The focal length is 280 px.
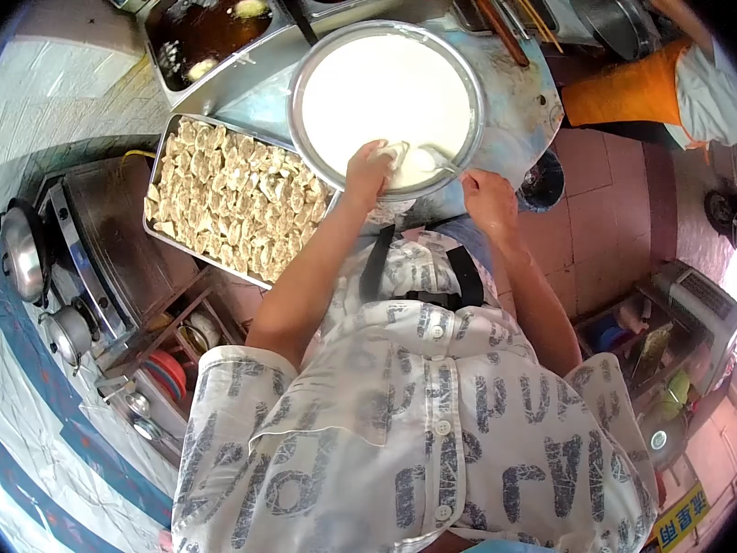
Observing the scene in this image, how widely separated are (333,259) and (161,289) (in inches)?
41.75

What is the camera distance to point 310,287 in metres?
0.365

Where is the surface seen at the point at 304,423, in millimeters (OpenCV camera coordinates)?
(-47, 108, 186)

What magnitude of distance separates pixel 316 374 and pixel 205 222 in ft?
1.780

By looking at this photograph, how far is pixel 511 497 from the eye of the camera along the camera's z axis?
143 millimetres

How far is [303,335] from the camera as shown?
364 millimetres

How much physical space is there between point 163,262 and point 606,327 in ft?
8.918

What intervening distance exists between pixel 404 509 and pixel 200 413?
0.705 feet

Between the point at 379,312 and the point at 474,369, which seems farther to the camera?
the point at 379,312

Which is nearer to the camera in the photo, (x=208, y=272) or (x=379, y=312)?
(x=379, y=312)

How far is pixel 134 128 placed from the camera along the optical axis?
612 millimetres

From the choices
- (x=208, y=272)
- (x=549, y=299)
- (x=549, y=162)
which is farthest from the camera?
(x=208, y=272)

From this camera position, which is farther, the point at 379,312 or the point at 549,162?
the point at 549,162

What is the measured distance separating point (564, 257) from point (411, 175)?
4.426ft

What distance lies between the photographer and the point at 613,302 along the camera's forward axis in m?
1.409

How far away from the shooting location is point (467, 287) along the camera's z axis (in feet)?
1.097

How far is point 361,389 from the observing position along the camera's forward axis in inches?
9.10

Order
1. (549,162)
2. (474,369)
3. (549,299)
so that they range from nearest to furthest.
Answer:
(474,369) → (549,299) → (549,162)

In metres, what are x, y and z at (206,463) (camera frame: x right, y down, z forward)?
(-0.137, 0.157, 0.171)

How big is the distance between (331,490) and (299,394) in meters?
0.086

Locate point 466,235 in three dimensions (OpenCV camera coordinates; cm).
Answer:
(21.1, -9.0, 58.4)

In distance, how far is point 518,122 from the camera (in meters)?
0.532

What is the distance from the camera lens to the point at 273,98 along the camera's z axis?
1.668 feet
